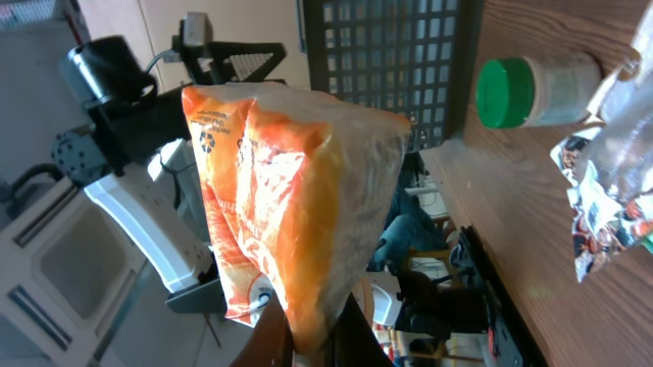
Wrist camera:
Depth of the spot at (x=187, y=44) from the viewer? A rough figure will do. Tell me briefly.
Somewhere near 0.36 m.
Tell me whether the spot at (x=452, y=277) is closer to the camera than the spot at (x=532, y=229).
No
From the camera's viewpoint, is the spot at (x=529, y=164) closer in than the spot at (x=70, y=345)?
Yes
